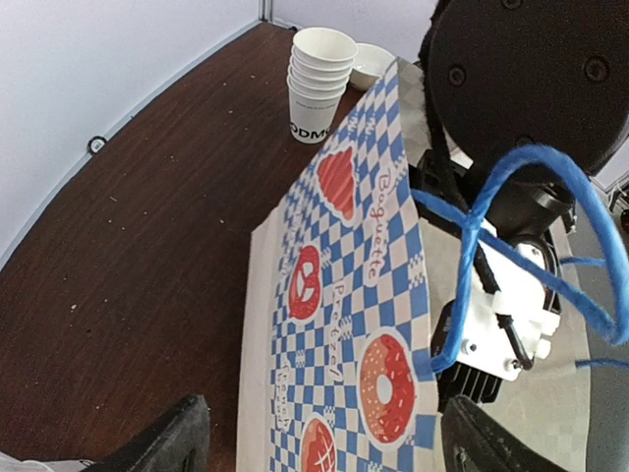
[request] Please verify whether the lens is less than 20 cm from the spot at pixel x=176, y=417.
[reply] yes
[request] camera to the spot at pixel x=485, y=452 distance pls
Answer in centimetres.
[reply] ~6.6 cm
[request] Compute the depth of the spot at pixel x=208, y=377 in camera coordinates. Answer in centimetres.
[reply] ~36.4 cm
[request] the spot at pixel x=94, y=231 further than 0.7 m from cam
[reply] no
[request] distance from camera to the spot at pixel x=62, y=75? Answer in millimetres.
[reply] ~355 mm
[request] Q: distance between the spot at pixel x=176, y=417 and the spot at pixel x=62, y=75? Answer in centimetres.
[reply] ~55.4 cm
